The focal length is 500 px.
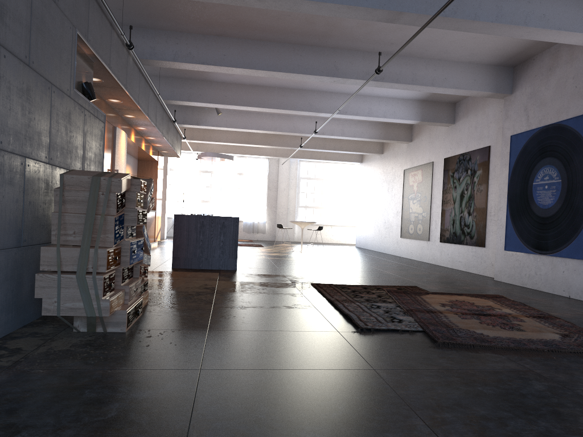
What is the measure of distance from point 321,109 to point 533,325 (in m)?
7.92

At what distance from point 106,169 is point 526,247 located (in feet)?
23.6

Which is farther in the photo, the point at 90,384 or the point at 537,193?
the point at 537,193

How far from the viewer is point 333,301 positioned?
585cm

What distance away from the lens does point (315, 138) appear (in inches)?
690

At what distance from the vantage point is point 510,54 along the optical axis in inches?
340

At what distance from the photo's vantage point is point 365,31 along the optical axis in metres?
7.92

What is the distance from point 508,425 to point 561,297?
18.8ft

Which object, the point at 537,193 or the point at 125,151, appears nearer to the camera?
the point at 537,193

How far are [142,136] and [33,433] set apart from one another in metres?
10.3

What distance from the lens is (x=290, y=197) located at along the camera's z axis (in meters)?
23.0

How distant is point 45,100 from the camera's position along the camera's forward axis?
13.9ft

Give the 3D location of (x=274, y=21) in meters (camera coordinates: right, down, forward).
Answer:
(-0.59, -3.18, 7.69)

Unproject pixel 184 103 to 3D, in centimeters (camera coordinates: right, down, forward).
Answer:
(-291, -284, 1140)

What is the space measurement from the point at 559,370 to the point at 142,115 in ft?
26.2

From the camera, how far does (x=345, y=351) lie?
368cm

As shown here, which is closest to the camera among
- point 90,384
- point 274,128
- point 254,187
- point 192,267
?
point 90,384

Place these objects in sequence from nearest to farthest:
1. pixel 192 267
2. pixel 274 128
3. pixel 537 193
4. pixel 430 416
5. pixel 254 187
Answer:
pixel 430 416, pixel 537 193, pixel 192 267, pixel 274 128, pixel 254 187

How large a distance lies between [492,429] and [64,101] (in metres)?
4.49

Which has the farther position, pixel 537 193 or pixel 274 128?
pixel 274 128

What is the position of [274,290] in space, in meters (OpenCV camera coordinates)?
(-0.51, 0.81, 6.72)

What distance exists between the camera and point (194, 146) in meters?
19.6

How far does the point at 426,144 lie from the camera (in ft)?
45.6
